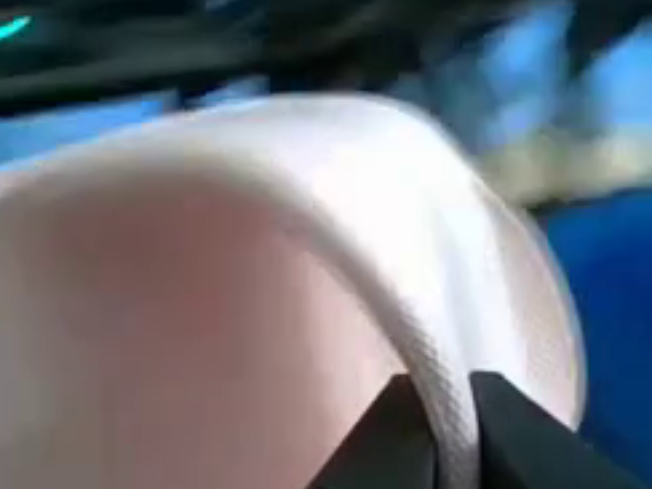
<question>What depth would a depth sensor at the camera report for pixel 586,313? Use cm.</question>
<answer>About 55.8 centimetres from the camera.</answer>
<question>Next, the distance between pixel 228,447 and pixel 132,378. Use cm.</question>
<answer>Roughly 2.1 centimetres in a straight line.</answer>
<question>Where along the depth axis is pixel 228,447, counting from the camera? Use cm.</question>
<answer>I'd say 15.1 centimetres.</answer>
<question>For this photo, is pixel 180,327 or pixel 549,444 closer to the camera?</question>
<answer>Pixel 549,444, it seems.</answer>
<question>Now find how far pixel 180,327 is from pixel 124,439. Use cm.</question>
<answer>My estimate is 2.4 centimetres.</answer>
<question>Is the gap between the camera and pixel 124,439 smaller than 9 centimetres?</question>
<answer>No.</answer>
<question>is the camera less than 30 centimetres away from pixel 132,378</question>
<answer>Yes.</answer>
